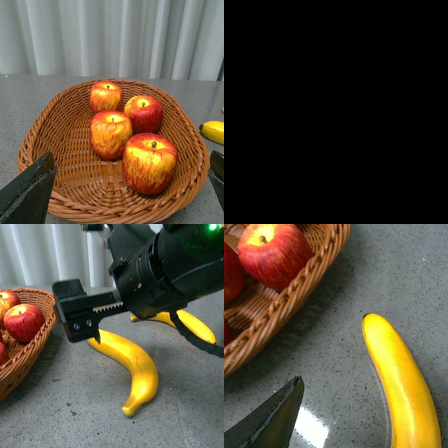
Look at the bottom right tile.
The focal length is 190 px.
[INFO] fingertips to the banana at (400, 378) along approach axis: 1.6 inches
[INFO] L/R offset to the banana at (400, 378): right 1.1 inches
